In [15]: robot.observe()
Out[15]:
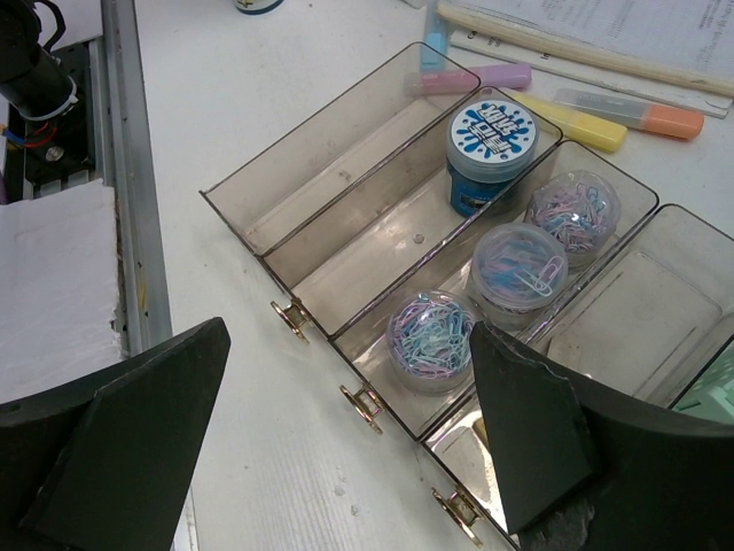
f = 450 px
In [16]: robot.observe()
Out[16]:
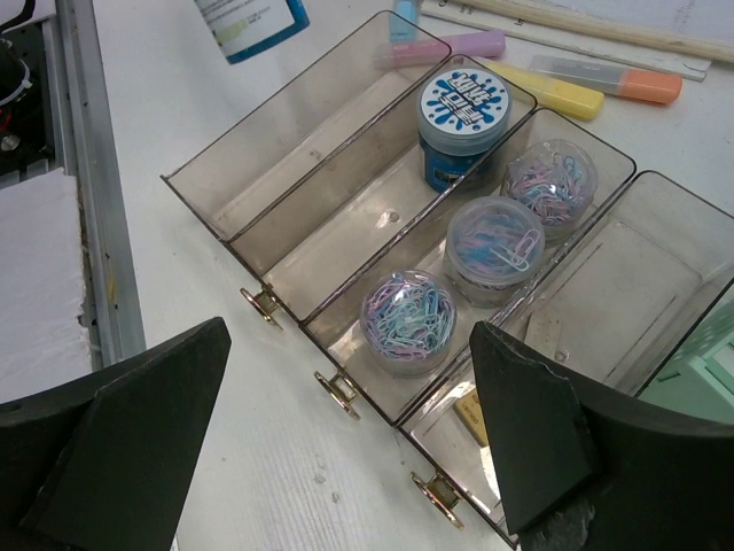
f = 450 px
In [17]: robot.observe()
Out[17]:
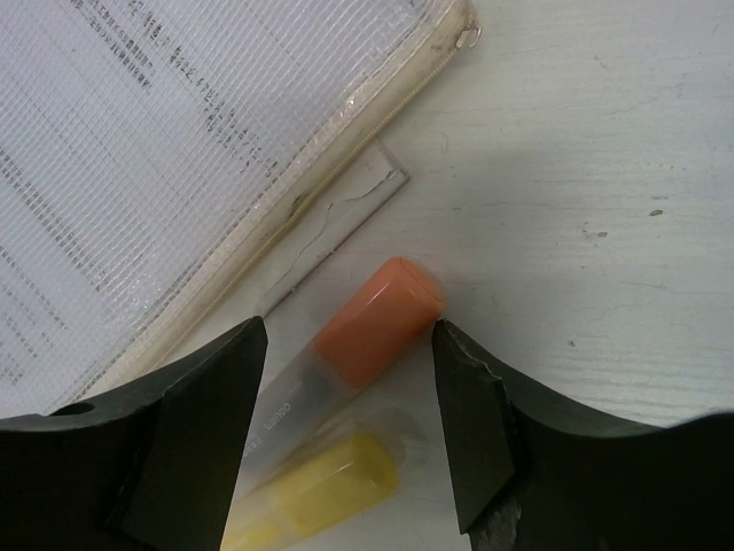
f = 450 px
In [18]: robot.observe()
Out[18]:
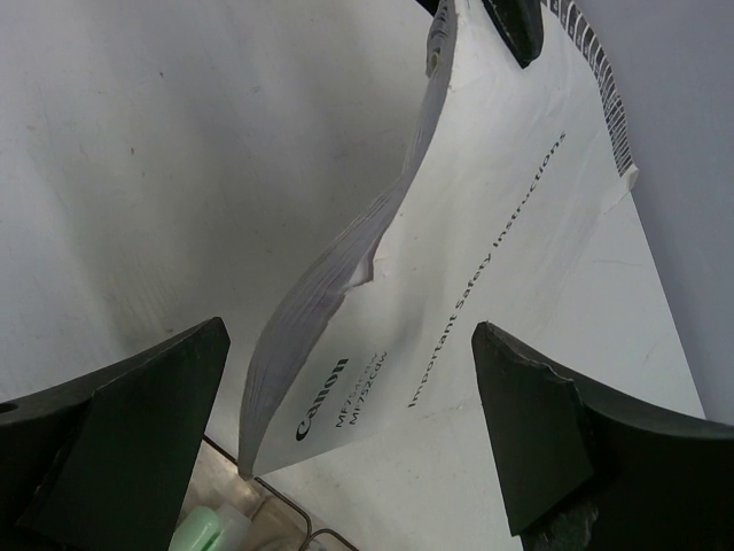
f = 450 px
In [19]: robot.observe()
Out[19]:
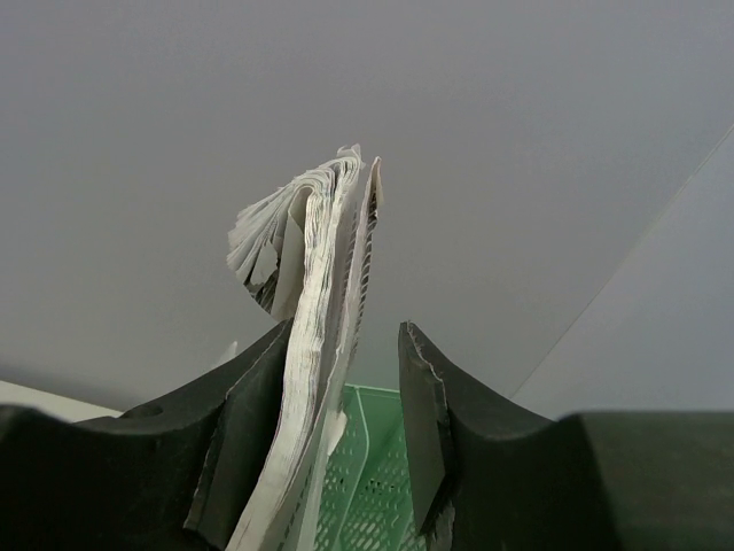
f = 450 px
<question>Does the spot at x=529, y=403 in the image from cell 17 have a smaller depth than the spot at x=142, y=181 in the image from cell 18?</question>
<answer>yes</answer>
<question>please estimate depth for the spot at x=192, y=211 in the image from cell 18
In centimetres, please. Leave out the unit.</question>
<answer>24.1</answer>
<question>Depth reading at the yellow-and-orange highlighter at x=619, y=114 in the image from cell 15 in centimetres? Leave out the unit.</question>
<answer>37.7</answer>
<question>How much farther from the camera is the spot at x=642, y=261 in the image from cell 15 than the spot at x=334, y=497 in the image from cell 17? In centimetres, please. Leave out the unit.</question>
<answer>19.0</answer>
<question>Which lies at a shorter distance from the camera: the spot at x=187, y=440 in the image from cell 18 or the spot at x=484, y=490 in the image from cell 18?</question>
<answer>spot at x=187, y=440 in the image from cell 18</answer>
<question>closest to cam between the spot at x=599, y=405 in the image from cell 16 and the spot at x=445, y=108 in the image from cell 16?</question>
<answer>spot at x=599, y=405 in the image from cell 16</answer>
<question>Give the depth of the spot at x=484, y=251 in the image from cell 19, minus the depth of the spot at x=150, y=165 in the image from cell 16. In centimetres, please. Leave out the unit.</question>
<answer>14.0</answer>
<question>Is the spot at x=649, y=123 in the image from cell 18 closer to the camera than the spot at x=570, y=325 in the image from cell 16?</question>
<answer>no</answer>
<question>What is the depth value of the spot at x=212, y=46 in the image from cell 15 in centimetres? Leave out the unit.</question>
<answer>51.3</answer>
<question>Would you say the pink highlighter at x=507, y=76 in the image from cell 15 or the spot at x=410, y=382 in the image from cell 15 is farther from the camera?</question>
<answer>pink highlighter at x=507, y=76 in the image from cell 15</answer>
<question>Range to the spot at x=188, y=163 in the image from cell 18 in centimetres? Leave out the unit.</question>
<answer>24.2</answer>
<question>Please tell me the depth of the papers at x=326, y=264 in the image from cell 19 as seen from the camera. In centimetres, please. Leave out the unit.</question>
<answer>13.9</answer>
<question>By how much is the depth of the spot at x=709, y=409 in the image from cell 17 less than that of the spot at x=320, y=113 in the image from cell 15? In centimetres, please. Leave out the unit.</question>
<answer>23.5</answer>
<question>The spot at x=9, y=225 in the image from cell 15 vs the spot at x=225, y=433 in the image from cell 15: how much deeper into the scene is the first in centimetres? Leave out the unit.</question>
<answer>11.4</answer>
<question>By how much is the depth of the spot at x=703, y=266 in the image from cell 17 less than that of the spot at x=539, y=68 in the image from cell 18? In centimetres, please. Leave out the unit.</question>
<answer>2.0</answer>
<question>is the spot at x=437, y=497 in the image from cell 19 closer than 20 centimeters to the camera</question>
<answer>yes</answer>
